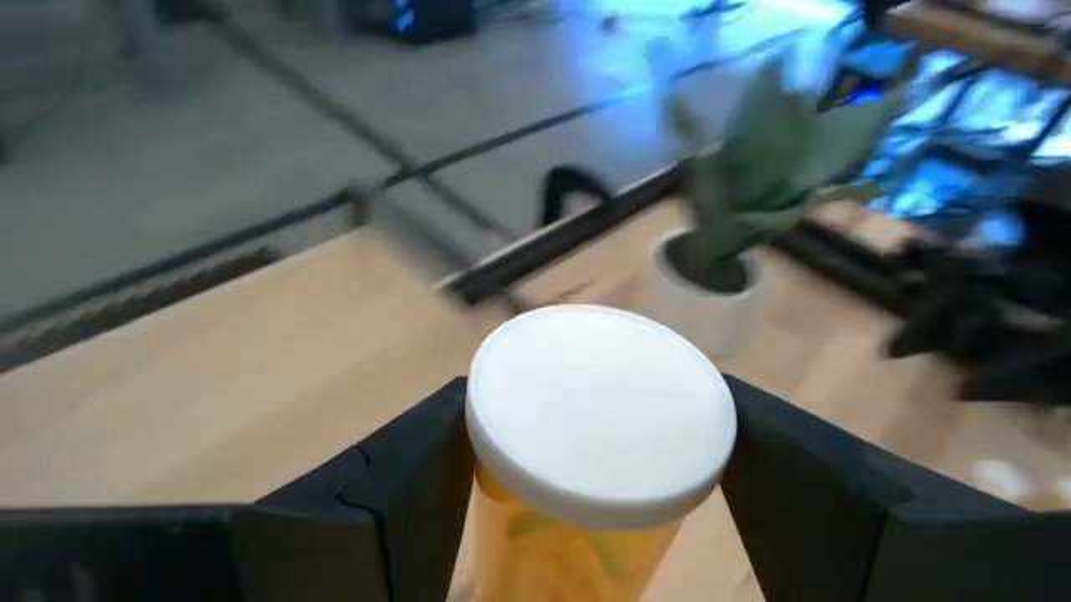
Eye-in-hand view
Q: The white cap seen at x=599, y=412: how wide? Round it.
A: 0.04 m.
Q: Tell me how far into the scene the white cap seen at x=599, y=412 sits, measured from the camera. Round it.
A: 0.09 m.
